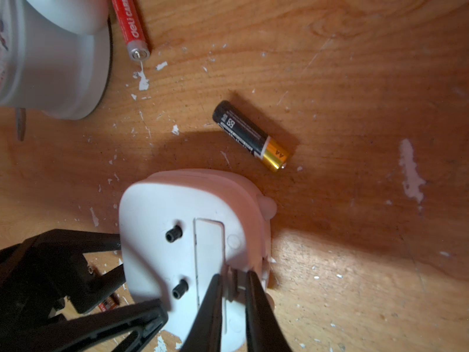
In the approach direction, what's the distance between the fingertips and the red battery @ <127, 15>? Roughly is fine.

10 cm

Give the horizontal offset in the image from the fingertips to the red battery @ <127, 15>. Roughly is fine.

7 cm to the left

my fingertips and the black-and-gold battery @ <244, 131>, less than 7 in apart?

Yes

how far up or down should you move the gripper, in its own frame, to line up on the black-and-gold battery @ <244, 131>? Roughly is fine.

6 cm up

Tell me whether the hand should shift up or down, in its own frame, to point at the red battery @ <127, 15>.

Up

